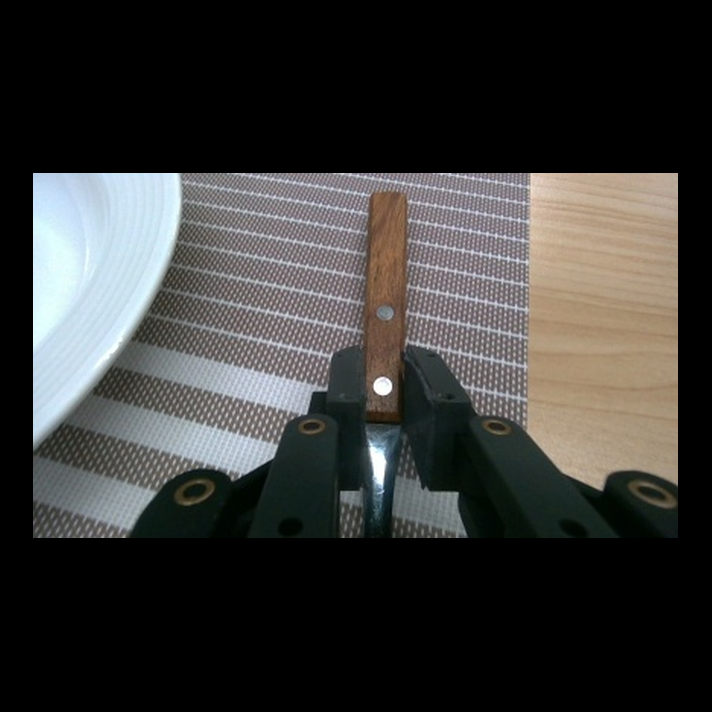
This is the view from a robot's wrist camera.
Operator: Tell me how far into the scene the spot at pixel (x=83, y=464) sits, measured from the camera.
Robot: It's roughly 10.3 cm from the lens.
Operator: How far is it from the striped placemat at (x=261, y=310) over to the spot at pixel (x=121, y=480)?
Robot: The distance is about 7.2 cm.
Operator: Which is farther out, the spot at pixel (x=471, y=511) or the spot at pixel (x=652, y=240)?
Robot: The more distant is the spot at pixel (x=652, y=240).
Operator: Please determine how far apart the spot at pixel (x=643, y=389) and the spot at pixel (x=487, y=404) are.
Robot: ~5.6 cm
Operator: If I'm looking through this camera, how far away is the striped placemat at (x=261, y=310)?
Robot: It's about 12.9 cm away.
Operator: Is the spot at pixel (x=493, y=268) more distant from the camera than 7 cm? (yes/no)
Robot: yes
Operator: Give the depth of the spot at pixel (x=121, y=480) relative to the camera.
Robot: Estimated at 10.0 cm.
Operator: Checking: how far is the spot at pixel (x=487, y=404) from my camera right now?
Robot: Around 11.1 cm.
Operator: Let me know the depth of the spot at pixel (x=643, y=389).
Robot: Estimated at 11.4 cm.
